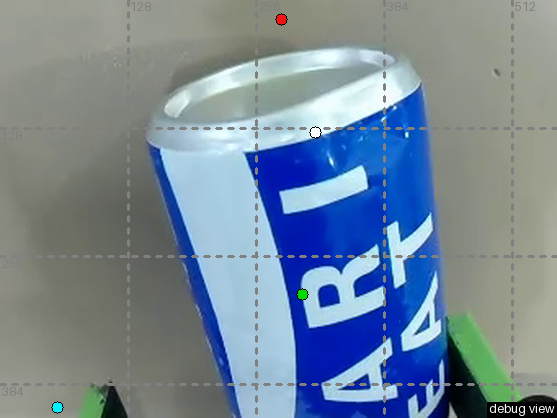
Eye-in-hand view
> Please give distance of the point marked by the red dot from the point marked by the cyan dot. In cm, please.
11.8 cm
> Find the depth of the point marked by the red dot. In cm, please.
12.2 cm
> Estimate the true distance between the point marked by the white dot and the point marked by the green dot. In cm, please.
2.9 cm
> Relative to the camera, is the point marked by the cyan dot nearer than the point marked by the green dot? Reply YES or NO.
NO
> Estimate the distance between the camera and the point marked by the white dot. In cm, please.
8.9 cm
